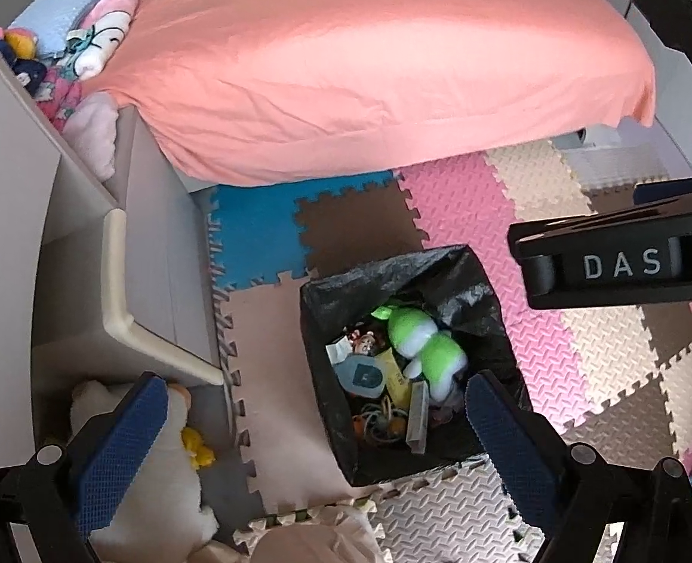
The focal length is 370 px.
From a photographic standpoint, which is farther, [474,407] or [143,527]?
[143,527]

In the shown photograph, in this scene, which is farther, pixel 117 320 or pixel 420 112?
pixel 420 112

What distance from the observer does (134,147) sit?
0.566 meters

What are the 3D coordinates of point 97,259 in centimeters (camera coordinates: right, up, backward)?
(-34.6, 3.2, -43.2)

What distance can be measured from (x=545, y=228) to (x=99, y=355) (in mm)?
586

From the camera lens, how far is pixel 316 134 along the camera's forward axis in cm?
78.3

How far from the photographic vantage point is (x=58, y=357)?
44.0 centimetres

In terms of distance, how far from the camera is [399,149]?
89.1 centimetres

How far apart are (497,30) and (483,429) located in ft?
2.859

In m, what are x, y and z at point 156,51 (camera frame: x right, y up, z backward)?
(-0.380, 0.480, -0.578)

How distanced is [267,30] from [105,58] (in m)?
0.367

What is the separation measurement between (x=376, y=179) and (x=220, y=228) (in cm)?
44.6

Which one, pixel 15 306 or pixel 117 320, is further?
pixel 117 320

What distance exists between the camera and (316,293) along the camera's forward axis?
0.639 meters

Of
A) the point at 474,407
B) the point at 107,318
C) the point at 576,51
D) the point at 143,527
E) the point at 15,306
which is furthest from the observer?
the point at 576,51

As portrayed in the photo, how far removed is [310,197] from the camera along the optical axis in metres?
0.976

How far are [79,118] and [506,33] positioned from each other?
2.982ft

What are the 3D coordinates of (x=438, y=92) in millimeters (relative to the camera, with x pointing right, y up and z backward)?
(219, 432, -753)

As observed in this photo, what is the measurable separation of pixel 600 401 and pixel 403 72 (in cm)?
89.1

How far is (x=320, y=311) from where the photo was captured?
0.680 m

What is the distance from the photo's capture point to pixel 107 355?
47.6 centimetres

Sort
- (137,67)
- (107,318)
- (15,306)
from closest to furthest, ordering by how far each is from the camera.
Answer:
(15,306), (107,318), (137,67)

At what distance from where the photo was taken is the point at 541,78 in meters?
0.752
